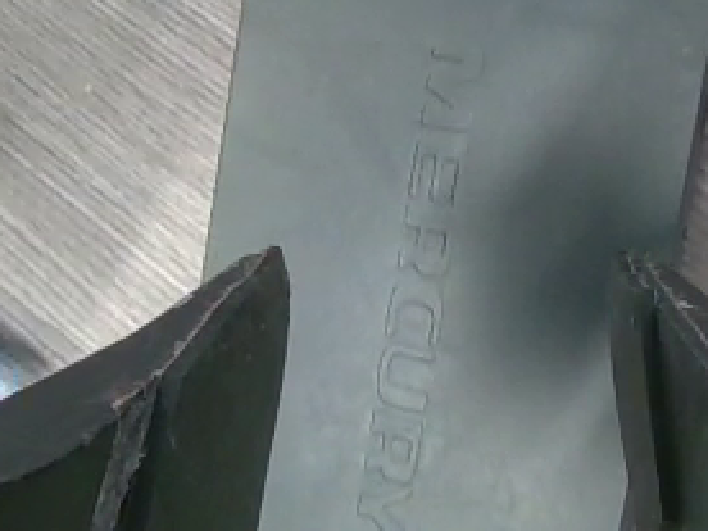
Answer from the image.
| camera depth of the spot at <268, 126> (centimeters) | 21.7 |
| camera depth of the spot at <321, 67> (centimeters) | 21.1 |
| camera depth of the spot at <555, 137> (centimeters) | 19.3 |
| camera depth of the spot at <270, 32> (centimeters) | 21.4 |
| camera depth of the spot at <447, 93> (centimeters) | 20.1 |
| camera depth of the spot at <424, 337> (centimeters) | 20.9 |
